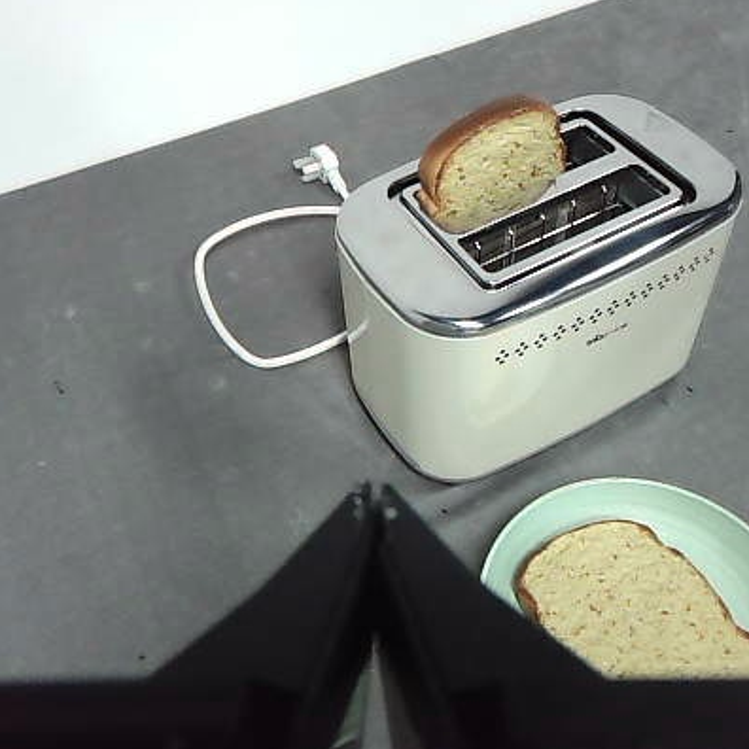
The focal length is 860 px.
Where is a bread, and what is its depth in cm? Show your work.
Pixel: (500, 157)
Endpoints: (418, 199), (558, 129)
Apparent size = sqrt((558 - 418)**2 + (199 - 129)**2) = 157 px
Real size ~ 10.0 cm
Depth = focal length * real size / apparent size = 860 * 10.0 / 157 = 54.8 cm
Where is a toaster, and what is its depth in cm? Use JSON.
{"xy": [500, 337], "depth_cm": 48.5}
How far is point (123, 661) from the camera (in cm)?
54.5
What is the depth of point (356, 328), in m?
0.578
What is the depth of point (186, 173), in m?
0.870
